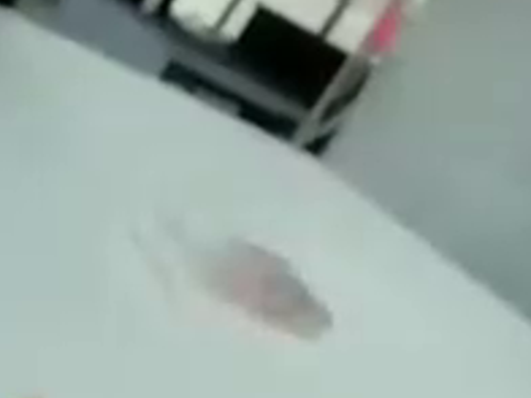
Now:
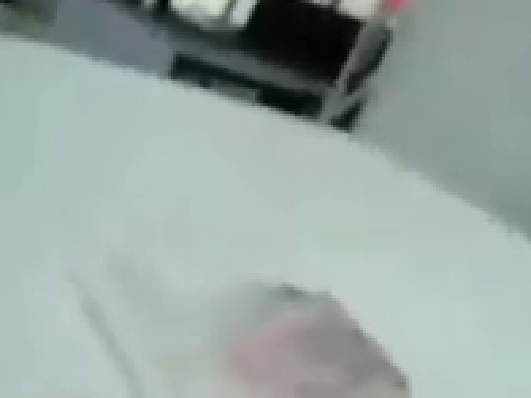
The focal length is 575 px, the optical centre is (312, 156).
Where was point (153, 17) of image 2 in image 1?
[153, 20]
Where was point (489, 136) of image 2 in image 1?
[449, 180]
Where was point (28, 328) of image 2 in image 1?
[104, 240]
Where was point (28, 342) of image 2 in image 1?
[106, 247]
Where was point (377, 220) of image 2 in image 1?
[329, 228]
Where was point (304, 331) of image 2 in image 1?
[269, 275]
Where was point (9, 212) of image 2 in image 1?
[80, 171]
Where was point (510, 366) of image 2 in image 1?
[411, 342]
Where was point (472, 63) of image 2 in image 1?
[444, 109]
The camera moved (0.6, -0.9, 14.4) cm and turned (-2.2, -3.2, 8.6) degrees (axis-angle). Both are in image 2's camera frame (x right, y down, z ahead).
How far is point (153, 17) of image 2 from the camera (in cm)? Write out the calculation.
In image 1: (153, 20)
Lens distortion: too large to triangulate
Estimated depth ≈ 235.1 cm
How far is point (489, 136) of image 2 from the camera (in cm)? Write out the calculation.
In image 1: (449, 180)
Lens distortion: small
Without the rotation = (449, 180) rotated by (2.2, 3.2, -8.6) degrees = (484, 135)
Disparity in x = 484 - 489 = -5 px, too small to triangulate
Estimated depth ≈ 261.3 cm
